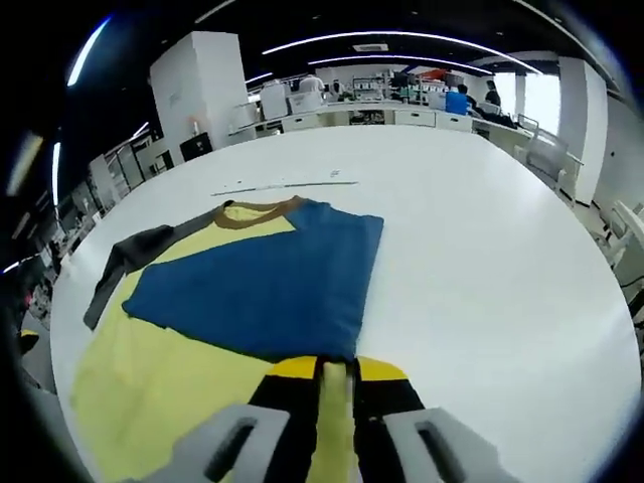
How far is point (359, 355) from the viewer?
0.405 feet

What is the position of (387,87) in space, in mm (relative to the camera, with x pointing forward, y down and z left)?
(4335, -4769, -1537)

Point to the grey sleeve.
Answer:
(126, 257)

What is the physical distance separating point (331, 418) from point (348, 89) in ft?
22.546

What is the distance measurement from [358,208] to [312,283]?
0.407ft

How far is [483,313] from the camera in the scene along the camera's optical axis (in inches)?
4.97

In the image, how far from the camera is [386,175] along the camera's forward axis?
1.035 ft

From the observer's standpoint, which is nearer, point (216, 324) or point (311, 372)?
point (311, 372)

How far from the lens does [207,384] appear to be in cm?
11.1

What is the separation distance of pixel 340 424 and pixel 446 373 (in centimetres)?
7.0

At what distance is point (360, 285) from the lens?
0.509 ft

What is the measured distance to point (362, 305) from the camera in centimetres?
14.3

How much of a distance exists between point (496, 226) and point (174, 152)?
3.427 m

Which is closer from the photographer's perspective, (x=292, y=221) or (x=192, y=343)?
(x=192, y=343)

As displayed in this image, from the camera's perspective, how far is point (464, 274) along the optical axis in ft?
0.510

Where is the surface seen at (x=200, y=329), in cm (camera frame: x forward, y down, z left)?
(14.4, 5.9, 10.9)

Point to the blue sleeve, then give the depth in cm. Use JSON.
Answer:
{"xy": [263, 282], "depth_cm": 17.2}

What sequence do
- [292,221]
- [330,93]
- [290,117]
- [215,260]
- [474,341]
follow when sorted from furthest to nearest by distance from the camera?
[330,93]
[290,117]
[292,221]
[215,260]
[474,341]

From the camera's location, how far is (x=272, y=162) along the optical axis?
46.4 cm
